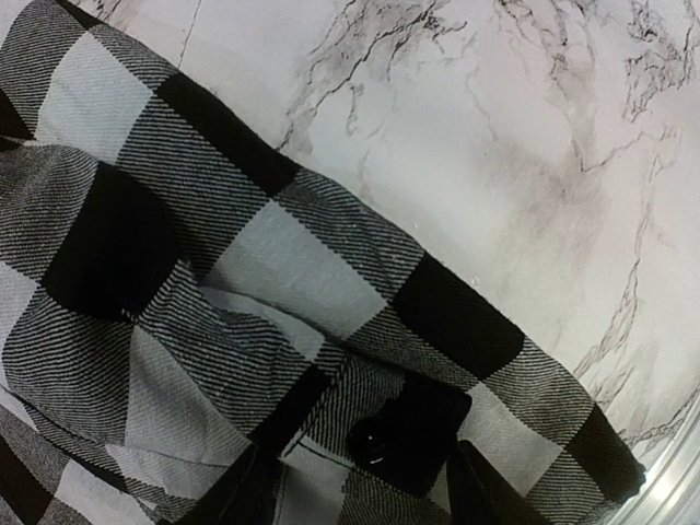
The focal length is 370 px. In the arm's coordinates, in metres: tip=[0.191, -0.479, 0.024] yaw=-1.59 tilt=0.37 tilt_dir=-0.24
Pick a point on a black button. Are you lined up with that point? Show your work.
Black button: pixel (370, 436)
Going straight down, the gripper lands at: (360, 461)
Error right in the image ≈ 0.001 m
Error up in the image ≈ 0.016 m
Image right, in the arm's axes = (cos(yaw), sin(yaw)) = (cos(-1.59), sin(-1.59)) = (-0.019, -1.000)
Image up, in the arm's axes = (-sin(yaw), cos(yaw)) = (1.000, -0.019)
Move = error right × image right + error up × image up = 0.001 × (-0.019, -1.000) + 0.016 × (1.000, -0.019) = (0.016, -0.001) m
Target = tip + move = (0.191, -0.479) + (0.016, -0.001) = (0.207, -0.480) m
Distance to move = √(0.016² + (-0.001)²) = 0.016 m
Lined up (within 0.02 m)? 0.016 < 0.02, so yes
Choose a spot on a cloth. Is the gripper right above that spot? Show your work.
Cloth: pixel (234, 347)
Going straight down, the gripper lands at: (360, 461)
Error right in the image ≈ -0.027 m
Error up in the image ≈ 0.039 m
Image right, in the arm's axes = (cos(yaw), sin(yaw)) = (cos(-1.59), sin(-1.59)) = (-0.019, -1.000)
Image up, in the arm's axes = (-sin(yaw), cos(yaw)) = (1.000, -0.019)
Move = error right × image right + error up × image up = -0.027 × (-0.019, -1.000) + 0.039 × (1.000, -0.019) = (0.040, 0.026) m
Target = tip + move = (0.191, -0.479) + (0.040, 0.026) = (0.231, -0.453) m
Distance to move = √(0.040² + 0.026²) = 0.048 m
Lined up (within 0.02 m)? 0.048 ≥ 0.02, so no
